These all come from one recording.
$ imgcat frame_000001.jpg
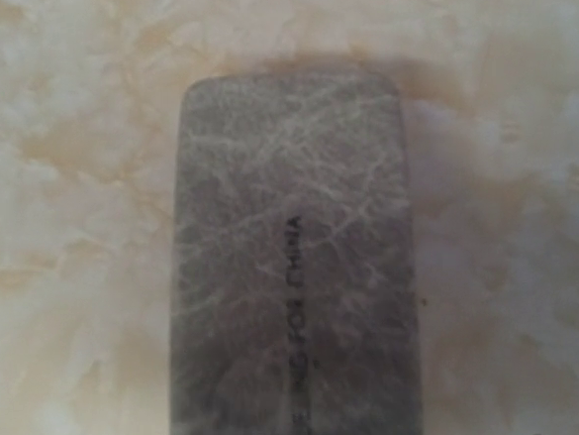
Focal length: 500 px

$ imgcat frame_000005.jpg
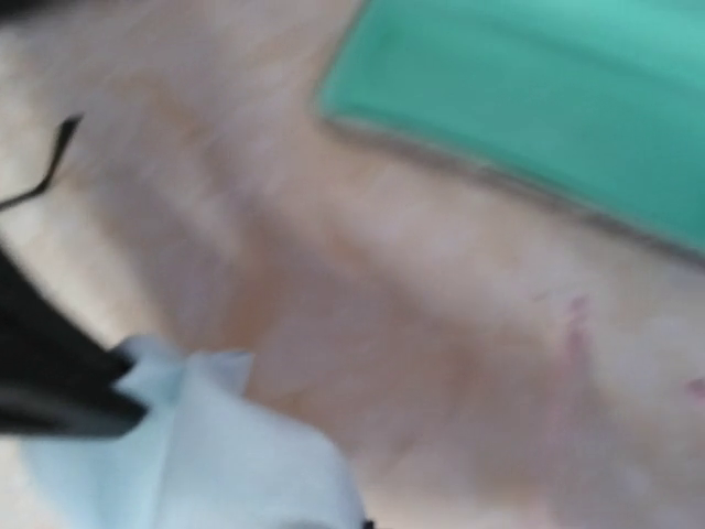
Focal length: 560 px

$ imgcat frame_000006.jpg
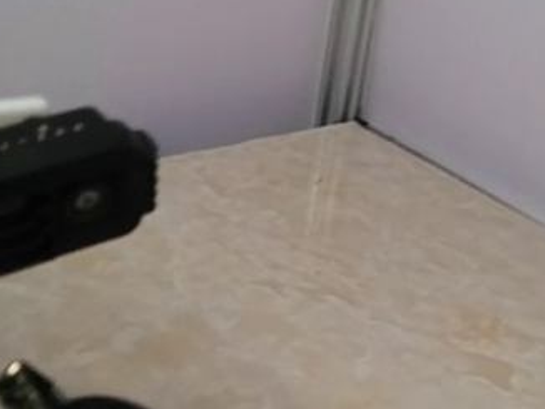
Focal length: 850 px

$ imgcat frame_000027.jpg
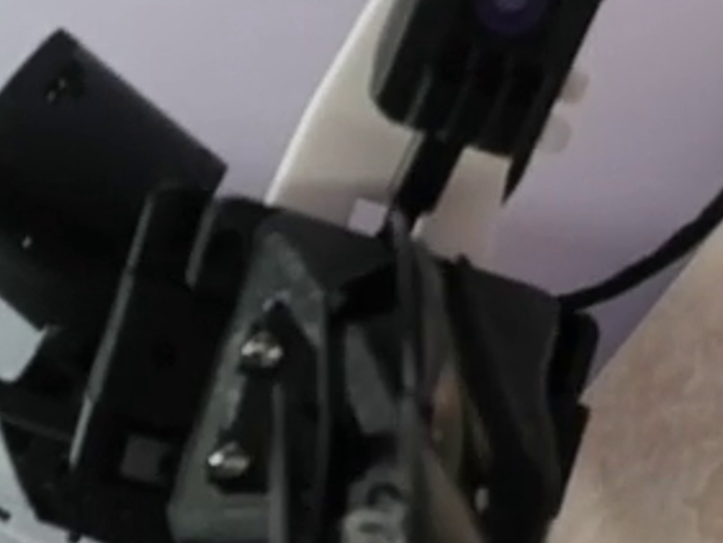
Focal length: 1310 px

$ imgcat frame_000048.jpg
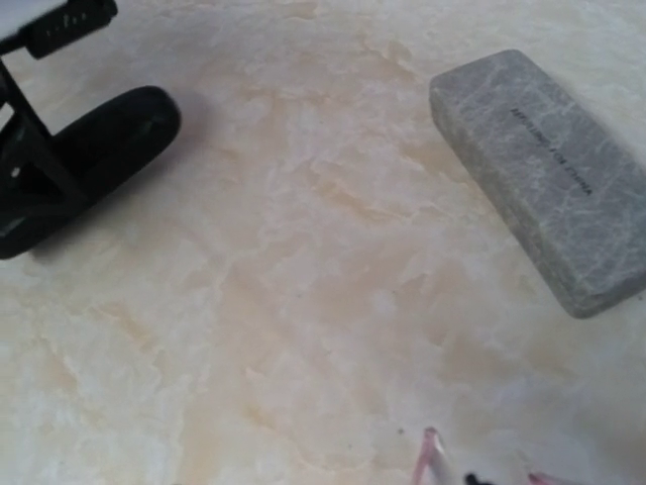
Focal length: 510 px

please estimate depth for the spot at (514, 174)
Approx. 24.5 centimeters.
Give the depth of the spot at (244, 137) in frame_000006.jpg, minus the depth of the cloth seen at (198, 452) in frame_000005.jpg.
73.5 centimeters.
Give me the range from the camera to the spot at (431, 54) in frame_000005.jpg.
Approx. 20.9 centimeters.
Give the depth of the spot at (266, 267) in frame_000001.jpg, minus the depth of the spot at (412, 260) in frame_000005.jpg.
-6.3 centimeters.
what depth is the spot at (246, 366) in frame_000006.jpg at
Approx. 47.2 centimeters.
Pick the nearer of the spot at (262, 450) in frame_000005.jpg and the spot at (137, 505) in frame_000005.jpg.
The spot at (262, 450) in frame_000005.jpg.
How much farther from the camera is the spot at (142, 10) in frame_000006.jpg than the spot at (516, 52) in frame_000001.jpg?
51.7 centimeters.
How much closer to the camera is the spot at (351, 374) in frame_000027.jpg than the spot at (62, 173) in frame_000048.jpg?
6.3 centimeters.
